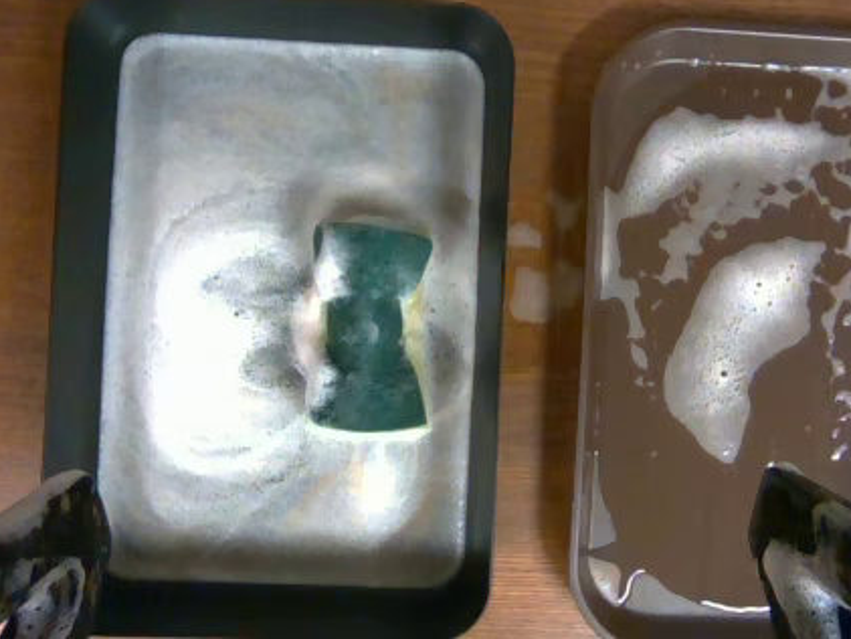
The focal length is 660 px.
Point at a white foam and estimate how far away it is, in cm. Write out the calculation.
Pixel: (748, 318)
Opposite edges: (688, 425), (795, 240)
Size in the image = √((795 - 688)² + (425 - 240)²) = 214 px
Actual size ≈ 10.7 cm
Depth = focal length · actual size / size in the image = 660 · 10.7 / 214 = 33.0 cm
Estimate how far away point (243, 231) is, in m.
0.308
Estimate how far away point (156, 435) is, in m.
0.306
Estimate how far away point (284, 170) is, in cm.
31.0
